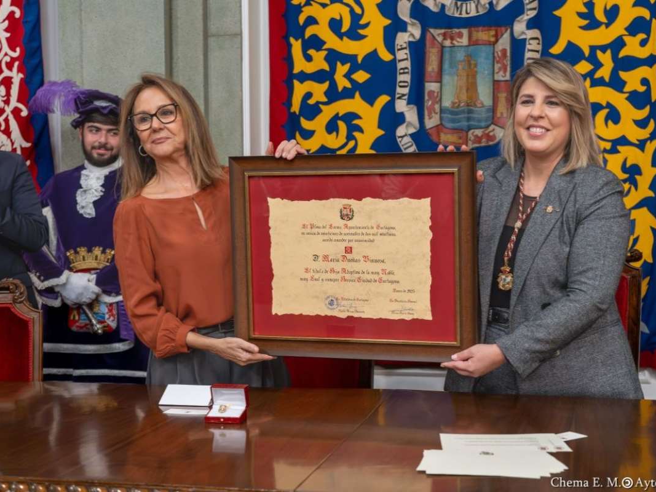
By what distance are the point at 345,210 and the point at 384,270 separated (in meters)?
0.21

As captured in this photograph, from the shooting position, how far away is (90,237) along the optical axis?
3716 millimetres

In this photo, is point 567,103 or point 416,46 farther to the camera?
point 416,46

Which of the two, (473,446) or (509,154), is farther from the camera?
(509,154)

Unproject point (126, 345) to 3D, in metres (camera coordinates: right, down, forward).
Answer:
(-0.92, 0.46, 3.73)

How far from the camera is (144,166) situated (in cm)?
268

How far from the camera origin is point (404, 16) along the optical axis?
375 centimetres

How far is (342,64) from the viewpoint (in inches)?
152

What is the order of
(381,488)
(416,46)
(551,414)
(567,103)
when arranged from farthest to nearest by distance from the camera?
1. (416,46)
2. (567,103)
3. (551,414)
4. (381,488)

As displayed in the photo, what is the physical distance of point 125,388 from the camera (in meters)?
2.42

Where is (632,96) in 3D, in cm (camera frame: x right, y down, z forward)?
(134, -66, 353)

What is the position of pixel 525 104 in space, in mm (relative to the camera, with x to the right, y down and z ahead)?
(588, -419, 2393)

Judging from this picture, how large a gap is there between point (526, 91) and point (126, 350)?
224 cm

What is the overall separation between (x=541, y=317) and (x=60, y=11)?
288cm

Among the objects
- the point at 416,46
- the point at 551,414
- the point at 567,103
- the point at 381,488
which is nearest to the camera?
the point at 381,488

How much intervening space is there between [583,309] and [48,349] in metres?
2.61

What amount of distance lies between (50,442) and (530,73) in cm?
166

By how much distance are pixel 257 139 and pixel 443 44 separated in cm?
99

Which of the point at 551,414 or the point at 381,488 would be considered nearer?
the point at 381,488

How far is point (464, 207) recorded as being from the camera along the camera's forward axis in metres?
2.24

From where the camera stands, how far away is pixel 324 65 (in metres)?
3.87

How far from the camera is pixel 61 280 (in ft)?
12.3

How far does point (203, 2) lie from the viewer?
384 centimetres
